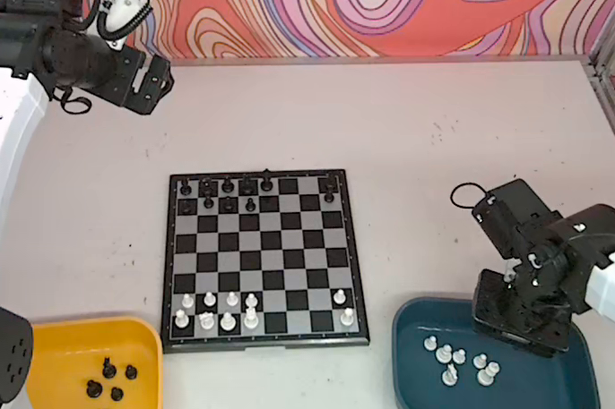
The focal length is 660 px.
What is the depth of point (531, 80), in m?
1.282
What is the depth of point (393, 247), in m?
0.993
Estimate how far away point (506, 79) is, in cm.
128.0
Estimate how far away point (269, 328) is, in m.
0.888
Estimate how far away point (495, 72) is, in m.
1.281
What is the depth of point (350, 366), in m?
0.878
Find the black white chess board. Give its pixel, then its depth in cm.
(255, 259), 95.6 cm
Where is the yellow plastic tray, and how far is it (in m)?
(95, 389), 0.842 m
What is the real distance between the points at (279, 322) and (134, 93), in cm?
38.8
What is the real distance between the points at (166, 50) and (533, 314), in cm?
81.8
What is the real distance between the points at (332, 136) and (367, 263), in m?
0.253
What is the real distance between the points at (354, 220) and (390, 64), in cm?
37.8
